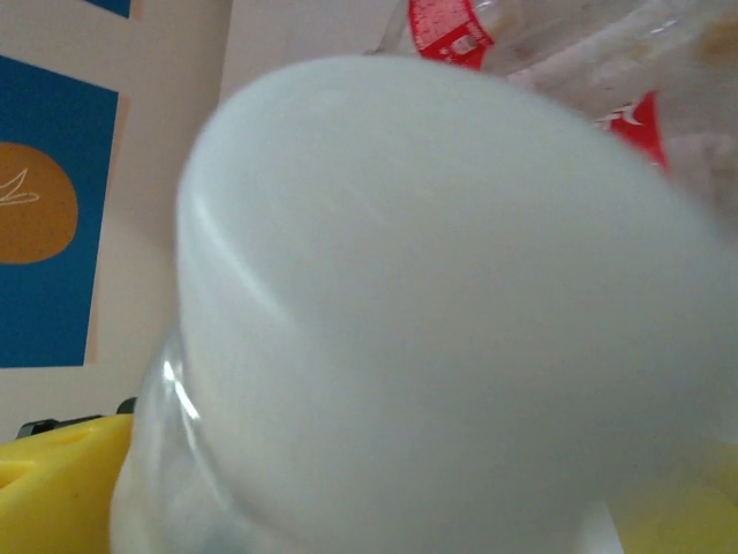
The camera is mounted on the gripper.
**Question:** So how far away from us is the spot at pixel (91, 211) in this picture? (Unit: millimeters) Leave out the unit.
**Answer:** 660

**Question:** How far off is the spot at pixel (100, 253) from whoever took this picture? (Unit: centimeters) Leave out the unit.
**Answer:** 67.4

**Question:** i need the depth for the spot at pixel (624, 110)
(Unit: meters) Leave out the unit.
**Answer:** 0.185

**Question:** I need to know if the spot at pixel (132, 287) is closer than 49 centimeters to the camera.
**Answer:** nope

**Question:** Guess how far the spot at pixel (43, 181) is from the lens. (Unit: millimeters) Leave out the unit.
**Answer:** 619

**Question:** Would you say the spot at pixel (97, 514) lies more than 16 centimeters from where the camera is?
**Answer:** nope

